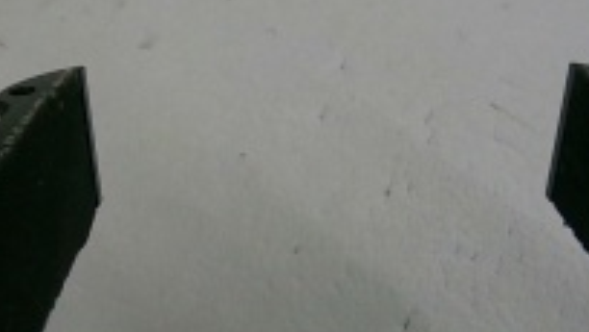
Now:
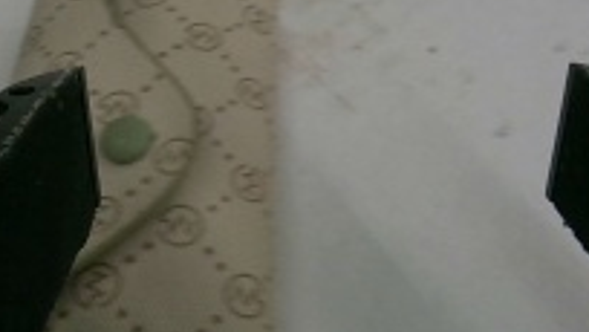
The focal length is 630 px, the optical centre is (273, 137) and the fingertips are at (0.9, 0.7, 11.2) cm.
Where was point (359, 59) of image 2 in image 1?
[17, 3]
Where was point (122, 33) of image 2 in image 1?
out of view
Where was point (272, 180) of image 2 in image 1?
out of view
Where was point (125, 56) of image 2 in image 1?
out of view
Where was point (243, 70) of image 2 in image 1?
out of view
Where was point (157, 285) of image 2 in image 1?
out of view
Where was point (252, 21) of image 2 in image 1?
out of view
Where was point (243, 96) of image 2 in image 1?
out of view
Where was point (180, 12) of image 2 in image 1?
out of view
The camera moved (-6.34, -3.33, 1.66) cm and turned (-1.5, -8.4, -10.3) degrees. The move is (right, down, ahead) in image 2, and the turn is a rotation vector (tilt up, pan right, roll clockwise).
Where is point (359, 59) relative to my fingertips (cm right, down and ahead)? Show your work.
Same point in image 1: (17, 3)
Lens distortion: small
Without the rotation = (17, 3) rotated by (1.5, 8.4, 10.3) degrees = (145, -42)
Disparity in x = 145 - 359 = -214 px
Pixels from centre = 145 - 273 = -128 px
Depth = (focal length * move right - pixels from centre * move ahead) / disparity = (630 * (-6.34) - (-128) * 1.66) / (-214) = (-3994.2 - (-212.48)) / (-214) = -3781.72 / (-214) = 17.7 cm
Right of the camera = (x - centre x) * depth / focal length = (359 - 273) * 17.7 / 630 = 2.4 cm
Down from the camera = (y - centre y) * depth / focal length = (59 - 137) * 17.7 / 630 = -2.2 cm
From the fingertips = (right, down, depth) - fingertips = (2.4, -2.2, 17.7) - (0.9, 0.7, 11.2) = (1.5, -2.9, 6.5) cm
If I closed now, would that point be between the fingertips? no
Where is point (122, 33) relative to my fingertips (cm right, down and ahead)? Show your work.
Same point in image 1: out of view, so can't triangulate
Estimated depth ~ 13.6 cm
Right of the camera = (x - centre x) * depth / focal length = (122 - 273) * 13.6 / 630 = -3.3 cm
Down from the camera = (y - centre y) * depth / focal length = (33 - 137) * 13.6 / 630 = -2.2 cm
From the fingertips = (right, down, depth) - fingertips = (-3.3, -2.2, 13.6) - (0.9, 0.7, 11.2) = (-4.2, -2.9, 2.4) cm
If I closed now, would that point be between the fingertips? no
